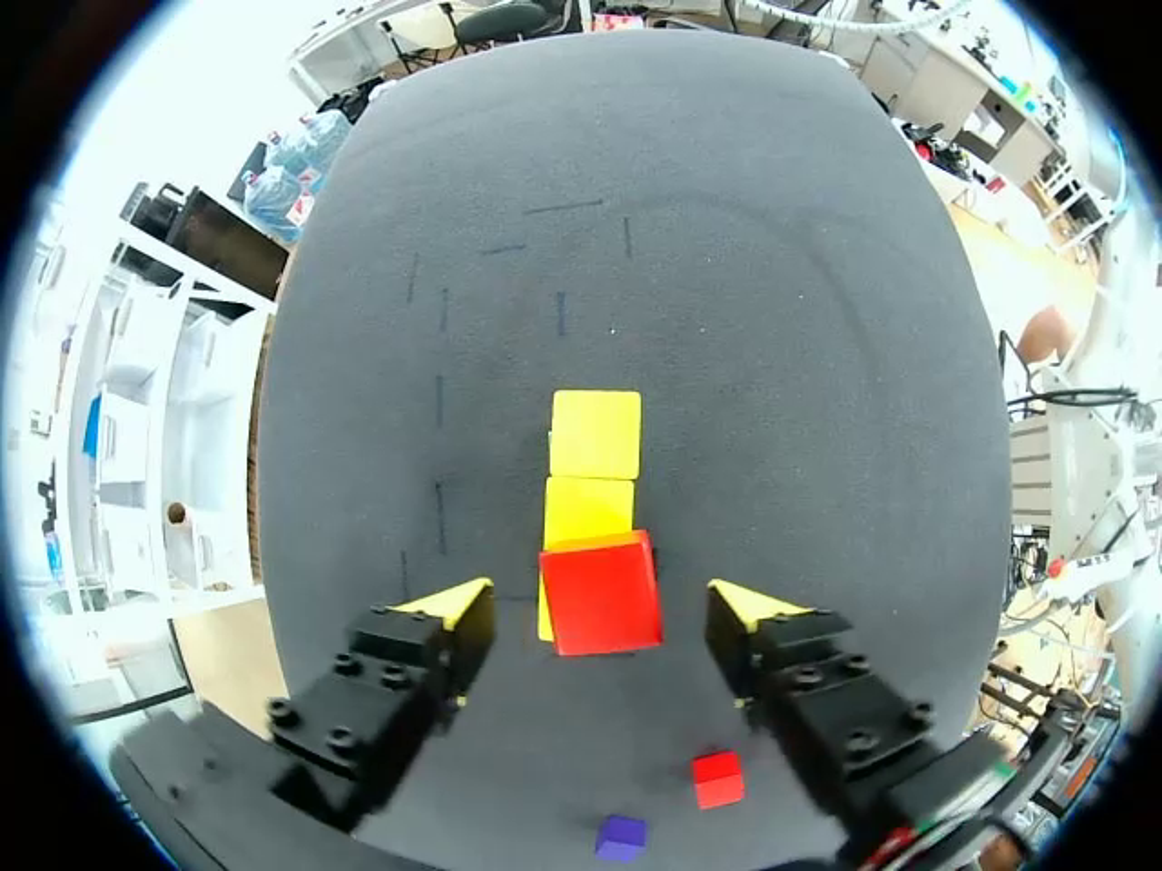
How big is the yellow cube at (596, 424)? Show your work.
Real span ≈ 3.0 cm
Edge pixels: (593, 478), (598, 391)
Apparent span = √((598 − 593)² + (478 − 391)²) = 87 px
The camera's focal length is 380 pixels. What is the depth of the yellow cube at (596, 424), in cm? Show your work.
Distance from the camera = focal length × real span ÷ apparent span = 380 × 3.0 ÷ 87 = 13.1 cm
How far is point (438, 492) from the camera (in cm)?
22.7
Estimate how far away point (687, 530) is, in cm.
20.9
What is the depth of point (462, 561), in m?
0.220
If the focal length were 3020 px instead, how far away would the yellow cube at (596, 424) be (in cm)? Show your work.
Distance from the camera = focal length × real span ÷ apparent span = 3020 × 3.0 ÷ 87 = 104.1 cm
